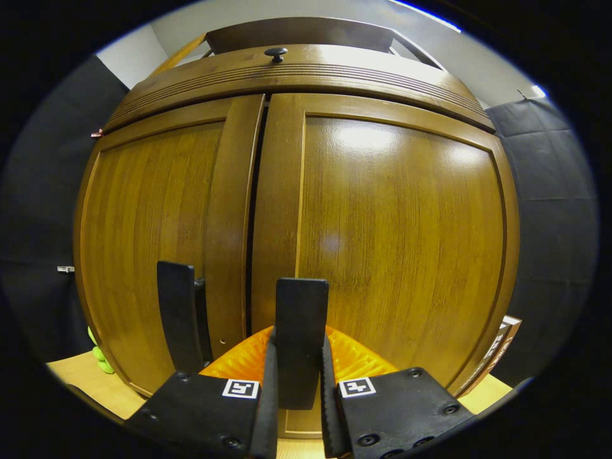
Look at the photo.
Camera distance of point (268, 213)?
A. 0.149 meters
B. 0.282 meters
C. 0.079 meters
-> A
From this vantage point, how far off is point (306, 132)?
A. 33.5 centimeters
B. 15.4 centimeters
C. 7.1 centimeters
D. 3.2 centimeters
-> B
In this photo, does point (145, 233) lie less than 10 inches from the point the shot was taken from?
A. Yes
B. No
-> A
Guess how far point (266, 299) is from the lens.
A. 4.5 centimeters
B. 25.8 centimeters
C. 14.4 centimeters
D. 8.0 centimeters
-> C
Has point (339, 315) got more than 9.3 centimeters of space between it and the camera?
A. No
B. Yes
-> B
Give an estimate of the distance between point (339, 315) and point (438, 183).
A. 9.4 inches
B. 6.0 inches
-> B
